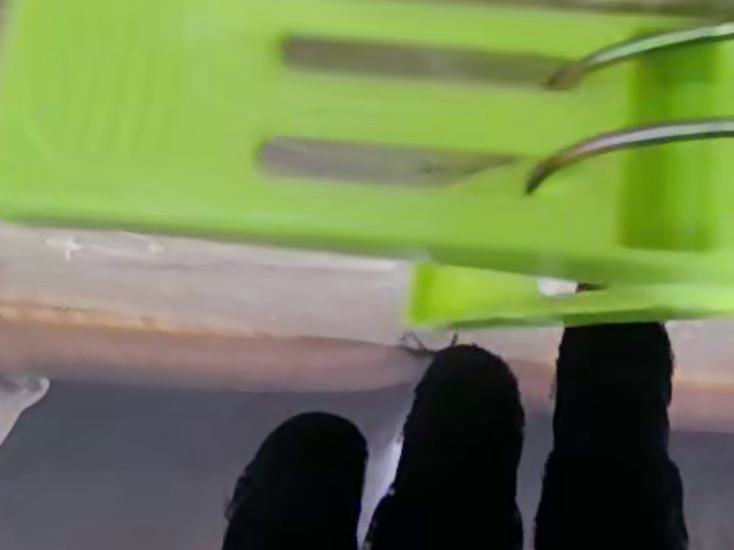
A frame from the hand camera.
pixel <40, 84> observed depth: 4.0 in
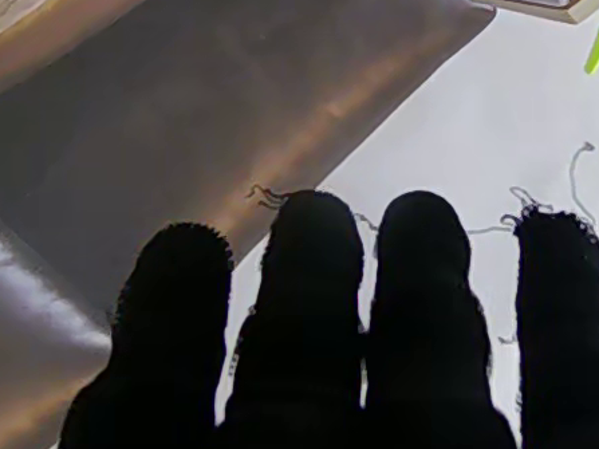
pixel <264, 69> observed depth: 21.5 in
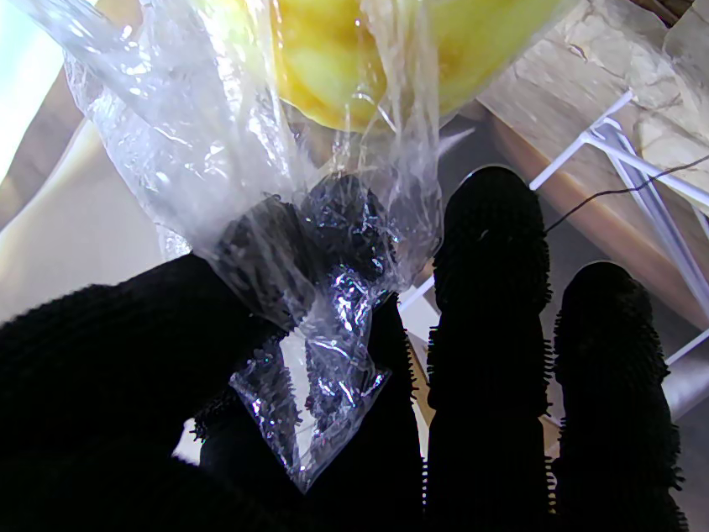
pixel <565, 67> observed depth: 10.0 in
